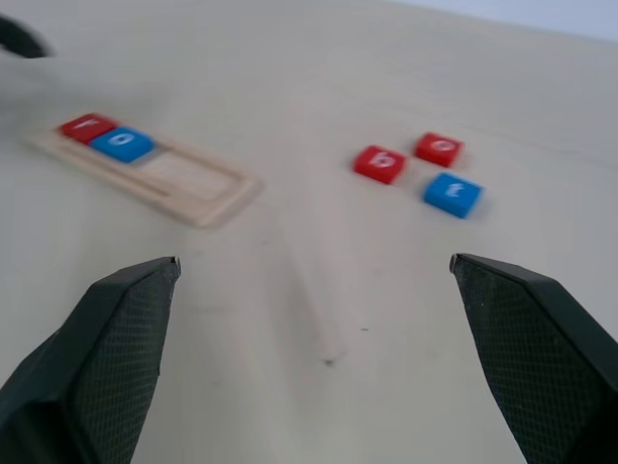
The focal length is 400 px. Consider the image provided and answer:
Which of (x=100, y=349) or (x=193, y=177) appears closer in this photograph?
(x=100, y=349)

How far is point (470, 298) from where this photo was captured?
0.322 ft

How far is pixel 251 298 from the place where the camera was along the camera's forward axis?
0.724 feet

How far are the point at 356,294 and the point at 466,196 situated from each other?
11.0 centimetres

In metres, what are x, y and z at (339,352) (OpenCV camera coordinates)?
(0.015, 0.060, 0.197)

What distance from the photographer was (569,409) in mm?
63

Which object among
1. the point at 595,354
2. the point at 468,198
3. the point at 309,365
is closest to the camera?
the point at 595,354

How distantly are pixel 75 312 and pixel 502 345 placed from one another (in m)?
0.081

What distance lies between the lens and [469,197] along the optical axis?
27.2 cm

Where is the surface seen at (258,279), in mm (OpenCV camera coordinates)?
(-30, 28, 231)

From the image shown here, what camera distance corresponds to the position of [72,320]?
0.211 ft

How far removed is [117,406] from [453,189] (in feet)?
0.841

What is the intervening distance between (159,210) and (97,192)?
0.049 meters

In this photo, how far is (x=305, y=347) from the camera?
0.653ft

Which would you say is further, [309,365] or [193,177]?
[193,177]

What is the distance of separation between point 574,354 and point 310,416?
0.439 ft

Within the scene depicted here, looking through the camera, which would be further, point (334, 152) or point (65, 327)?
point (334, 152)

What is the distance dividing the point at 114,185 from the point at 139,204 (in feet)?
0.089

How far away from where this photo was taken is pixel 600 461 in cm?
5.9

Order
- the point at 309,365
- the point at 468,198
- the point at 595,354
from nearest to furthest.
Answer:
the point at 595,354
the point at 309,365
the point at 468,198

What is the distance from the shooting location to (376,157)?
30.6cm

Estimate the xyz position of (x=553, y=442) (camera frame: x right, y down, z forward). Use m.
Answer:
(0.040, 0.035, 0.066)

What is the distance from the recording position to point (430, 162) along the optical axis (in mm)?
322
